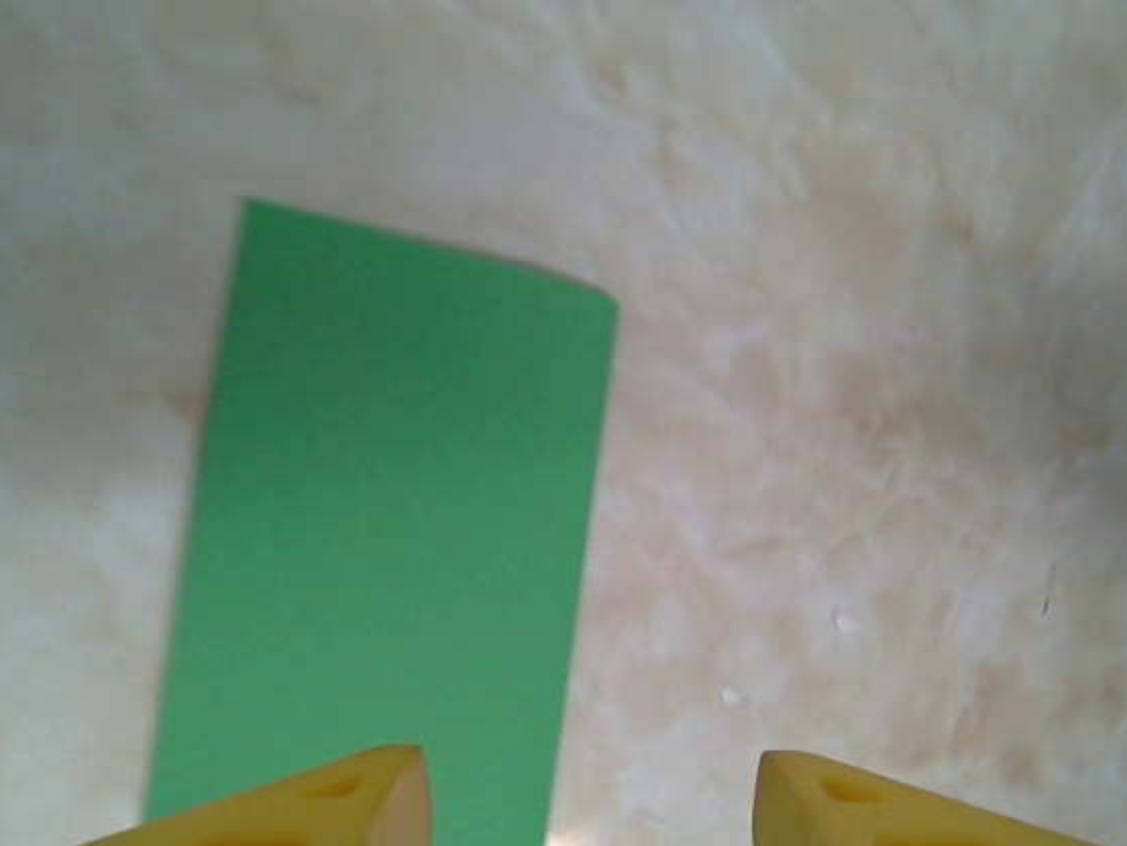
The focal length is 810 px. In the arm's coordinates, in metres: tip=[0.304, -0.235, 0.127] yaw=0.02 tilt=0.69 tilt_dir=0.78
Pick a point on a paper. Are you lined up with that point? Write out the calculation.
Paper: pixel (386, 551)
Where the gripper would land if lowered straight down: (345, 636)
Offset right in the image ≈ 0.009 m
Offset up in the image ≈ 0.021 m
Image right, in the arm's axes = (cos(yaw), sin(yaw)) = (cos(0.02), sin(0.02)) = (1.000, 0.020)
Image up, in the arm's axes = (-sin(yaw), cos(yaw)) = (-0.020, 1.000)
Move = offset right · image right + offset up · image up = 0.009 · (1.000, 0.020) + 0.021 · (-0.020, 1.000) = (0.009, 0.021) m
Goal = tip + move = (0.304, -0.235) + (0.009, 0.021) = (0.313, -0.214) m
Length of the move = √(0.009² + 0.021²) = 0.023 m
Lined up (within 0.02 m)? 0.023 ≥ 0.02, so no
